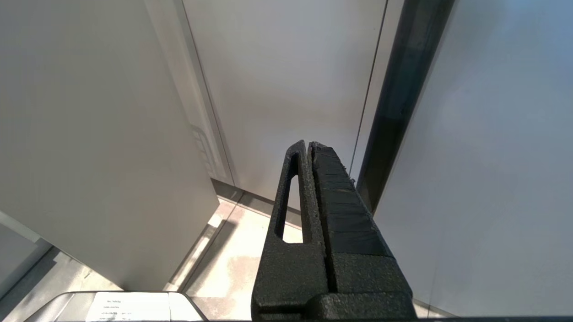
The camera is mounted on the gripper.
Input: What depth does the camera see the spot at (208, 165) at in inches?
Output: approx. 31.6 inches
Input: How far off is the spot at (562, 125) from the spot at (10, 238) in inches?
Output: approx. 40.5 inches
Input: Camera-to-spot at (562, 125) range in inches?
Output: approx. 11.0 inches
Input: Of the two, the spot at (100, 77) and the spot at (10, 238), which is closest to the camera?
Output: the spot at (100, 77)
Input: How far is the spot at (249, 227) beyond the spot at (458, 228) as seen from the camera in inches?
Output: approx. 16.1 inches
